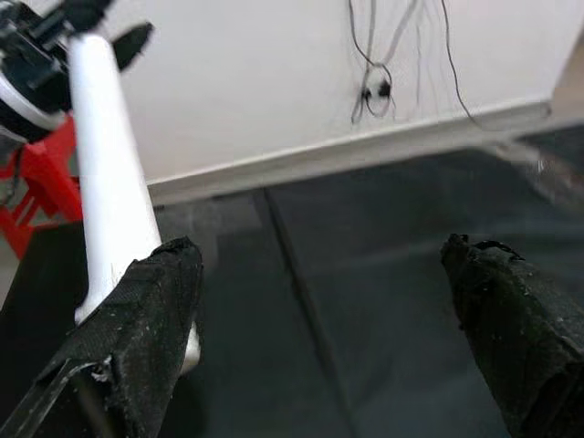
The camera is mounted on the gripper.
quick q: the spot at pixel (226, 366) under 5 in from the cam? No
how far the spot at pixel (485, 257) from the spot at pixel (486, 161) 17.5 in
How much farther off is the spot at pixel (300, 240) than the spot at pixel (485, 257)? 11.9 in
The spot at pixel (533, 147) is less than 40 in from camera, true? Yes
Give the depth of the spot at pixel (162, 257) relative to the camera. 3.5 in
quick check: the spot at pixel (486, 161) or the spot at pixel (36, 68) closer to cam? The spot at pixel (36, 68)
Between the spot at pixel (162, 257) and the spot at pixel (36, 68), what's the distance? 10.9 in
